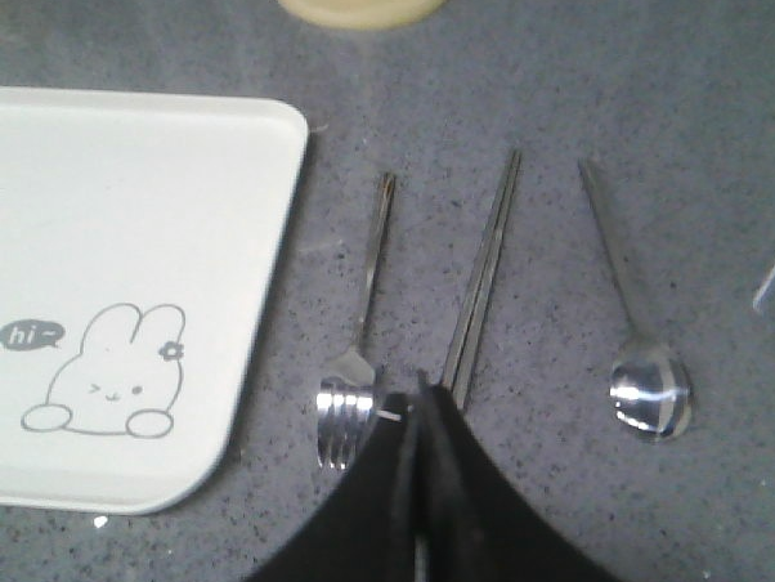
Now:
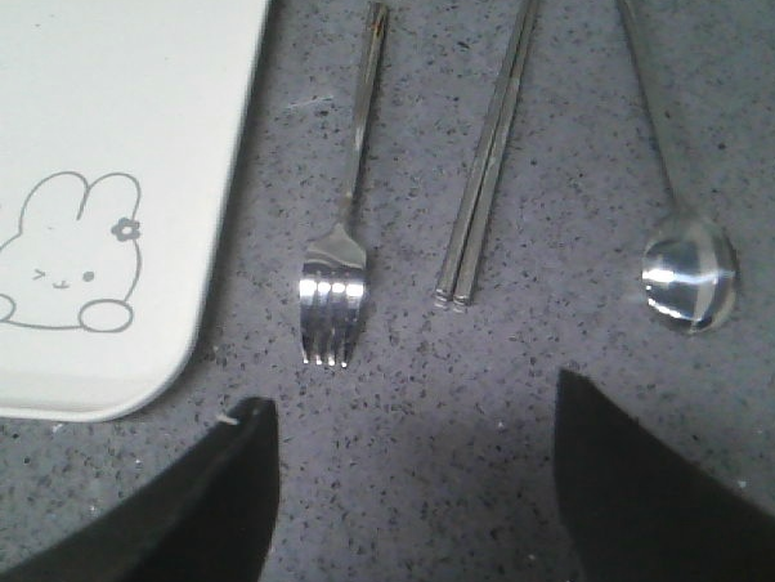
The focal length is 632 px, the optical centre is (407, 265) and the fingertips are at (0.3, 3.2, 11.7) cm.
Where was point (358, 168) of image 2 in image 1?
[368, 300]
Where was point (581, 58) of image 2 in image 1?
[553, 214]
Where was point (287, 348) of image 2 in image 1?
[304, 452]
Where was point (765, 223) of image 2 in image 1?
[713, 348]
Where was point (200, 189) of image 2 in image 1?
[235, 318]
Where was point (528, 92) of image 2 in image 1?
[510, 240]
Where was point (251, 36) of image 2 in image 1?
[284, 197]
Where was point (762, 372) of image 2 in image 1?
[719, 475]
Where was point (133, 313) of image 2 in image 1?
[173, 421]
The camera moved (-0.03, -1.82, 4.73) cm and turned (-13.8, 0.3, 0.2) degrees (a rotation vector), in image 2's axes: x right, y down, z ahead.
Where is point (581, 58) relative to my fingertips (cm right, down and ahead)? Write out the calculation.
In image 1: (553, 214)
Lens distortion: small, but the parallax is too slight for a reliable depth
Estimated depth: about 30.1 cm
Right of the camera = (x - centre x) * depth / focal length = (581 - 407) * 30.1 / 632 = 8.3 cm
Down from the camera = (y - centre y) * depth / focal length = (58 - 265) * 30.1 / 632 = -9.9 cm
Offset = (right, down, depth) - fingertips = (8.3, -9.9, 30.1) - (0.3, 3.2, 11.7) = (8.0, -13.1, 18.4) cm
Between the fingers? no
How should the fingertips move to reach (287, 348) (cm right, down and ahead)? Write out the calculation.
In image 1: (304, 452)
Lens distortion: small
With the camera's turn undone = (304, 452) rotated by (13.8, -0.3, -0.2) degrees = (305, 295)
Parallax in y = 295 - 348 = -53 px
Pixels from centre = 295 - 265 = 30 px
Depth = (focal length * move down - pixels from centre * move ahead) / parallax = (632 * (-1.82) - 30 * 4.73) / (-53) = (-1150.24 - 141.9) / (-53) = -1292.14 / (-53) = 24.4 cm
Right of the camera = (x - centre x) * depth / focal length = (287 - 407) * 24.4 / 632 = -4.6 cm
Down from the camera = (y - centre y) * depth / focal length = (348 - 265) * 24.4 / 632 = 3.2 cm
Offset = (right, down, depth) - fingertips = (-4.6, 3.2, 24.4) - (0.3, 3.2, 11.7) = (-4.9, 0.0, 12.7) cm
Between the fingers? no
